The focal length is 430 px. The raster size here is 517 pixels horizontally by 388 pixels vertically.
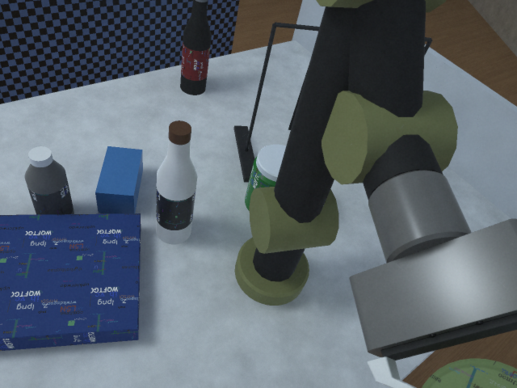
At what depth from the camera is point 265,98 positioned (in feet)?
3.419

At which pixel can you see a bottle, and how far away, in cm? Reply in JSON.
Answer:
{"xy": [176, 187], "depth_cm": 61.5}

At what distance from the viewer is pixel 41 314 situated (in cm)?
56.5

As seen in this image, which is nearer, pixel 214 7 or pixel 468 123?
pixel 468 123

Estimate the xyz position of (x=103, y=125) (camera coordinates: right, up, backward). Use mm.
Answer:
(-317, 140, -875)

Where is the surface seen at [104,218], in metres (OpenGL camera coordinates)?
(-0.246, -0.039, -0.681)

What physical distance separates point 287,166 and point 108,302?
1.035 ft

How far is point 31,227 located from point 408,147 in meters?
0.555

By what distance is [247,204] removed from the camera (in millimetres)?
787

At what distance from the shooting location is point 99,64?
4.230 feet

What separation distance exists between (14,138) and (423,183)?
757 millimetres

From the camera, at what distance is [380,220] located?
1.212 feet

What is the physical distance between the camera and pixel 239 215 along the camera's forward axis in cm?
78.7

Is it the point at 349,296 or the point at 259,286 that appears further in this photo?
the point at 349,296

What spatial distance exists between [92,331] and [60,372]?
0.215 ft

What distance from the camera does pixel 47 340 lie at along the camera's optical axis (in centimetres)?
56.0

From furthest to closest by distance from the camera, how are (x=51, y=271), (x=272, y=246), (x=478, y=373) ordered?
(x=51, y=271)
(x=272, y=246)
(x=478, y=373)

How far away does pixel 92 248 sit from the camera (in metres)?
0.642
